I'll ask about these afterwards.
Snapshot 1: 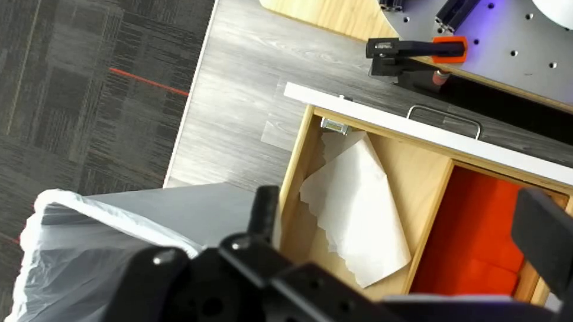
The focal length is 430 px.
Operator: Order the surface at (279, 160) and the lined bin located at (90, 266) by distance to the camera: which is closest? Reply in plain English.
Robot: the lined bin located at (90, 266)
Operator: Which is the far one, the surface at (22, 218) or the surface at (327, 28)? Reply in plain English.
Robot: The surface at (22, 218) sits farther back.
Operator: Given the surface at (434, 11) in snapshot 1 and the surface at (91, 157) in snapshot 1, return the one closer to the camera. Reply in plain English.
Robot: the surface at (434, 11) in snapshot 1
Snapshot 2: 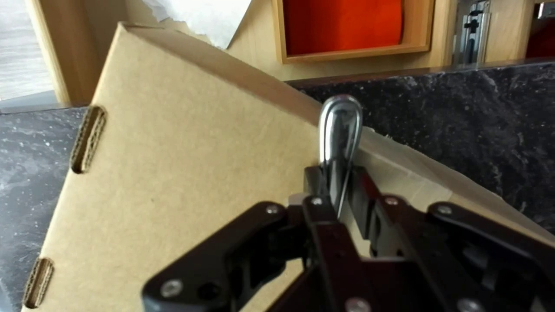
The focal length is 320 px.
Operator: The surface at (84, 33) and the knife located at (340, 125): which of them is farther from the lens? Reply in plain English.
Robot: Probably the surface at (84, 33).
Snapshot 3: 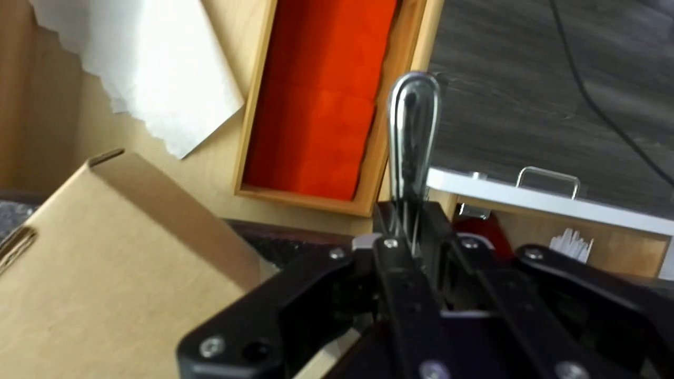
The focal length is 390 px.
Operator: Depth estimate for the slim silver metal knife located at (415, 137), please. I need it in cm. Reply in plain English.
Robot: Around 16 cm.
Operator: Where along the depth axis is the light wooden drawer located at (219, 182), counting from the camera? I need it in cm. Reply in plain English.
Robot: 44 cm or so.
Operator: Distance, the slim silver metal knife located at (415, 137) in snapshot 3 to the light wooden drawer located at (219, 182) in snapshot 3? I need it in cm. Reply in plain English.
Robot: Approximately 33 cm.
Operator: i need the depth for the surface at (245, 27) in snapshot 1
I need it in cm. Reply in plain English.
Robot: That's 149 cm.
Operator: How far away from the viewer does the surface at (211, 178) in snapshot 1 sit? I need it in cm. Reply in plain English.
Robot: Somewhere near 156 cm.
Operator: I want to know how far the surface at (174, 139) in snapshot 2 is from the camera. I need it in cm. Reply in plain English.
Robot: Close to 16 cm.
